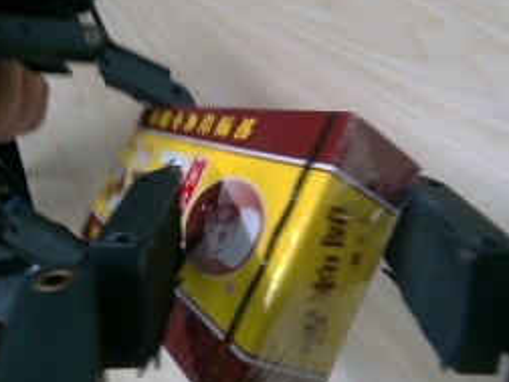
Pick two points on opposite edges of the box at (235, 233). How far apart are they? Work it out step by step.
Actual size ~ 6.4 cm
Endpoints: (179, 364), (288, 111)
Size in pixels = sqrt((288 - 179)**2 + (364 - 111)**2) = 275 px
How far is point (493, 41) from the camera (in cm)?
20.4
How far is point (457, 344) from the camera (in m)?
0.074
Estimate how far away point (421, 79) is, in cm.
21.4
